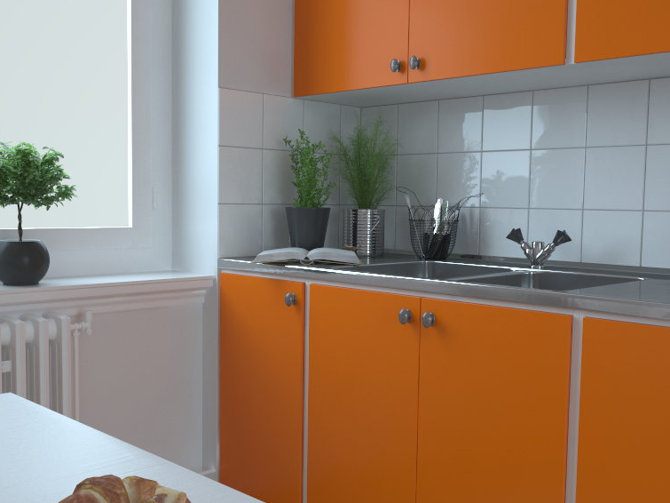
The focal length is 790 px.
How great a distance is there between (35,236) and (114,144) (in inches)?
15.8

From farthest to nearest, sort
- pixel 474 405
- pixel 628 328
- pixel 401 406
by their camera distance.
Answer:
pixel 401 406, pixel 474 405, pixel 628 328

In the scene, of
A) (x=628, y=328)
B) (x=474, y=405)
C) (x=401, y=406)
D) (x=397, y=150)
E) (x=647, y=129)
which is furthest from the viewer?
(x=397, y=150)

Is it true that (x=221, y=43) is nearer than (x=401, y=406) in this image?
No

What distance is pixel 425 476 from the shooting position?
1989 mm

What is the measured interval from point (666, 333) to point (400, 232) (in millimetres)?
1433

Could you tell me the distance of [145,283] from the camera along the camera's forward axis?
7.93 feet

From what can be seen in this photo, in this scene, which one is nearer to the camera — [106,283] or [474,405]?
[474,405]

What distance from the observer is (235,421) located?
100 inches

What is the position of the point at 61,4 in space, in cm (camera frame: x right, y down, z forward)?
(-84, -75, 242)

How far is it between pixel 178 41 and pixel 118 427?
129 cm

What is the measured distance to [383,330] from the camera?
207 cm

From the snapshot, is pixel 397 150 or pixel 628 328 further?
pixel 397 150

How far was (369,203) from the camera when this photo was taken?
2775 mm

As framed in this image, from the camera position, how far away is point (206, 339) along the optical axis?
2.64 m

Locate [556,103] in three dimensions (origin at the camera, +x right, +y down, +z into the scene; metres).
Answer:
(0.69, -0.46, 2.43)

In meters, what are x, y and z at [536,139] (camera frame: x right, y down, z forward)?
(0.64, -0.35, 2.49)

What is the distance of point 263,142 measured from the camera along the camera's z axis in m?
2.68

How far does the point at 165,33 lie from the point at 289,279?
1002 mm

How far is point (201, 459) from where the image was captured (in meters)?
2.68

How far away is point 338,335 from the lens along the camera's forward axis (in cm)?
219

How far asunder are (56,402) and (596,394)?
4.75 feet

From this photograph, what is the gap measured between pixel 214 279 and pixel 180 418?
48cm
